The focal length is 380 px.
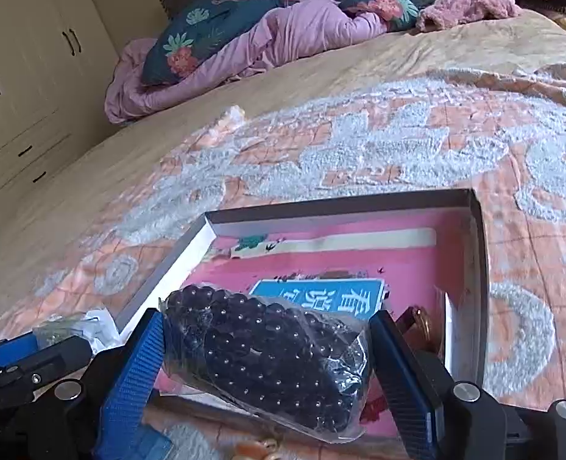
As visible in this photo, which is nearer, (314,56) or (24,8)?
(314,56)

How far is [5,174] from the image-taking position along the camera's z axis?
6.060ft

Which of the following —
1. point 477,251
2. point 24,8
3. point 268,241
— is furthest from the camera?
point 24,8

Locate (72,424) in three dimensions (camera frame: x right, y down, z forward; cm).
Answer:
(-4.5, 4.2, 6.4)

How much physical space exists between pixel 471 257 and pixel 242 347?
0.24 meters

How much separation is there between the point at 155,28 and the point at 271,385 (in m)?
2.89

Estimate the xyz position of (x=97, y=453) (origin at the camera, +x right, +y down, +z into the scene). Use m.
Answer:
(-0.037, 0.046, 0.059)

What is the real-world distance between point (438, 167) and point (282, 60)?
3.956 feet

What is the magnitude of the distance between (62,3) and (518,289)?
3.15 metres

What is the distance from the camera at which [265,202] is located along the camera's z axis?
0.49m

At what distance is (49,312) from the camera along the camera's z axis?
0.46 m

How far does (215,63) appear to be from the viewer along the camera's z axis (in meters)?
1.47

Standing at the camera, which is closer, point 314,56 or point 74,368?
point 74,368

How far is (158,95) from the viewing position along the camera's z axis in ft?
5.08

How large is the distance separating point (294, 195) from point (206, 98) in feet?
3.61

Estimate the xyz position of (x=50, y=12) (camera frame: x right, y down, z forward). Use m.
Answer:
(-1.695, -1.602, 2.019)

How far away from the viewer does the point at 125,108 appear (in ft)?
5.29

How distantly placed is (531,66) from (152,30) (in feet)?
8.51

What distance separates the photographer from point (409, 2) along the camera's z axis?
49.86 inches

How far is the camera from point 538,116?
439 millimetres

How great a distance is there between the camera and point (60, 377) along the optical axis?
0.16 meters

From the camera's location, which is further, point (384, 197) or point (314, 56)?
point (314, 56)

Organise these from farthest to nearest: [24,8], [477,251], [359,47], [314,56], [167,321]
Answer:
[24,8], [314,56], [359,47], [477,251], [167,321]
